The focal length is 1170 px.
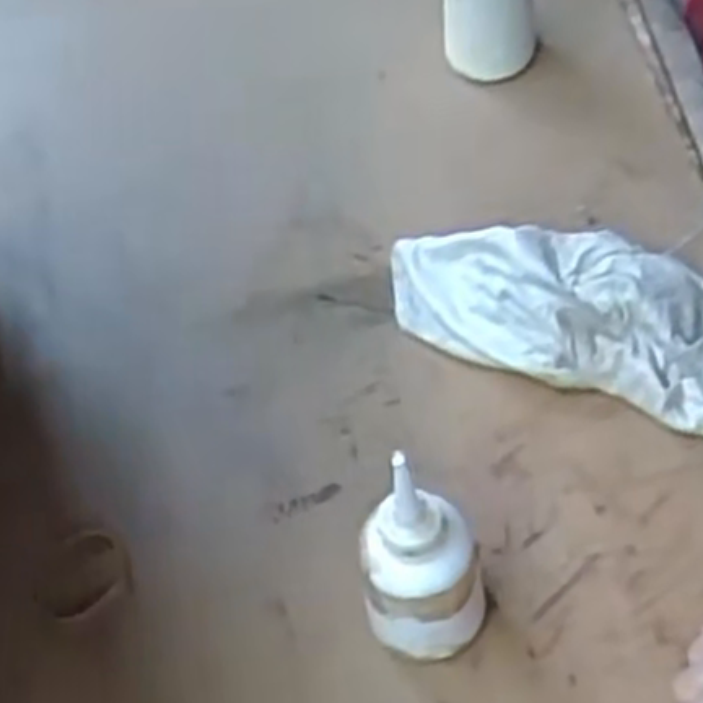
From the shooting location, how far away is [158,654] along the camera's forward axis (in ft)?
2.043

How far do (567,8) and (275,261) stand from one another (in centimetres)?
30.2

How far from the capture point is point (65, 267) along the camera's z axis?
0.808 m

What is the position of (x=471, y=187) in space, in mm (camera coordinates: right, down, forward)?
(82, -112, 809)

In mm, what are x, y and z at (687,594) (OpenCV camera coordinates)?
(182, 132, 620)

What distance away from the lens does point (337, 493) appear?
0.675 metres

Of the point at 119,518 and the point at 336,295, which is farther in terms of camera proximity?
the point at 336,295

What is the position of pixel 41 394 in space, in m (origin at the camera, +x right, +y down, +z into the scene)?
(-0.198, 0.028, 0.756)

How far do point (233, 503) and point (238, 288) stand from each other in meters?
0.166

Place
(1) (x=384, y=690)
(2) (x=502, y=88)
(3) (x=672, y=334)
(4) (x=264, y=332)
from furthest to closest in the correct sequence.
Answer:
(2) (x=502, y=88) > (4) (x=264, y=332) > (3) (x=672, y=334) > (1) (x=384, y=690)

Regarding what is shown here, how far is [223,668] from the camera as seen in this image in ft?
2.022

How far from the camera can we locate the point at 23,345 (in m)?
0.775

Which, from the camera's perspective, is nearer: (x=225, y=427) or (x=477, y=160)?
(x=225, y=427)

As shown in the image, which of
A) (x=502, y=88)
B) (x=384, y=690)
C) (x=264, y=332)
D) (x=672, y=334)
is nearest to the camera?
(x=384, y=690)

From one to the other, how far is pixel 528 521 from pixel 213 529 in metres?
0.180

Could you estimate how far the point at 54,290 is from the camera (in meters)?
0.798

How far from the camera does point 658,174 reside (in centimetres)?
78.6

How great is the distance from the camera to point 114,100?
91.2 cm

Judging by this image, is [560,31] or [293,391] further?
[560,31]

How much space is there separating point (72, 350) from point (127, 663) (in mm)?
233

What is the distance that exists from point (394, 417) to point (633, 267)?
167mm

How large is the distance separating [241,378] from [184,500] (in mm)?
92

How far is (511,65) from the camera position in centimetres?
83.8
